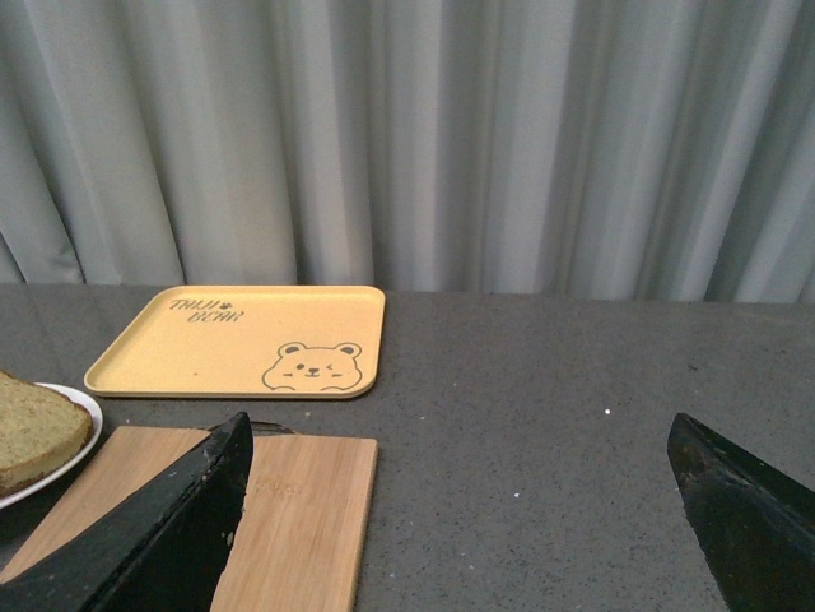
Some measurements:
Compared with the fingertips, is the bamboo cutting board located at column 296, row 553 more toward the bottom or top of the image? bottom
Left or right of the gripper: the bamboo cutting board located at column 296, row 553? left
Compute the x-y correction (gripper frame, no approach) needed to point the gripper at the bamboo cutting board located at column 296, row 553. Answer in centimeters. left by 8.7, down by 25.3
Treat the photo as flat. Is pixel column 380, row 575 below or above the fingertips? below
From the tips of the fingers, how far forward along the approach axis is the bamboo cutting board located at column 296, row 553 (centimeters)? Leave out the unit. 14.4
